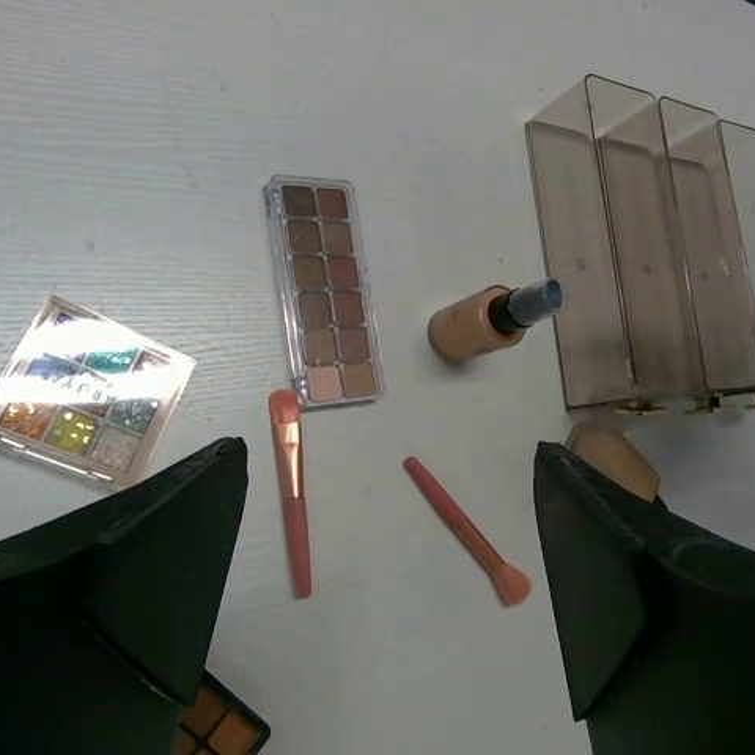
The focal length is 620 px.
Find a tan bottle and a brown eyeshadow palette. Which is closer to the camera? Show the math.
Tan bottle: pixel (489, 321), depth ≈ 34.2 cm
Brown eyeshadow palette: pixel (220, 724), depth ≈ 28.4 cm
Comparison: 28.4 < 34.2
Closer: brown eyeshadow palette
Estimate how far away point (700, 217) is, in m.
0.564
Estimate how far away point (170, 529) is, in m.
0.105
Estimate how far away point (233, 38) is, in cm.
35.0
